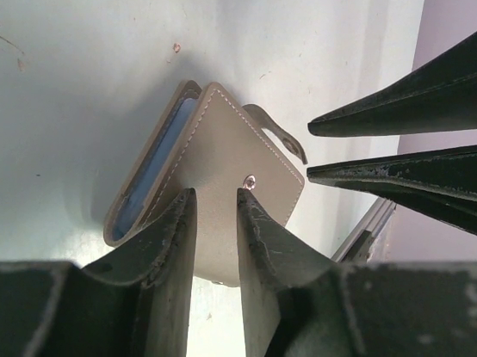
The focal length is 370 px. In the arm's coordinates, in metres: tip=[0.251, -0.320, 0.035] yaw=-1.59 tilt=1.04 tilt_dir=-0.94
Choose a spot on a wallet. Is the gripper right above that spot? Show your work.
Wallet: at (210, 152)
Where the gripper would land: (163, 179)
Gap right in the picture ~ 0.007 m
Gap up in the picture ~ 0.015 m
Picture right, in the arm's axes = (cos(yaw), sin(yaw)) = (cos(-1.59), sin(-1.59)) = (-0.019, -1.000)
Picture up, in the arm's axes = (-sin(yaw), cos(yaw)) = (1.000, -0.019)
Move = gap right * picture right + gap up * picture up = 0.007 * (-0.019, -1.000) + 0.015 * (1.000, -0.019) = (0.015, -0.007) m
Target = tip + move = (0.251, -0.320) + (0.015, -0.007) = (0.266, -0.327) m
Distance to move = sqrt(0.015**2 + (-0.007)**2) = 0.017 m
Lined up (within 0.02 m)? 0.017 < 0.02, so yes
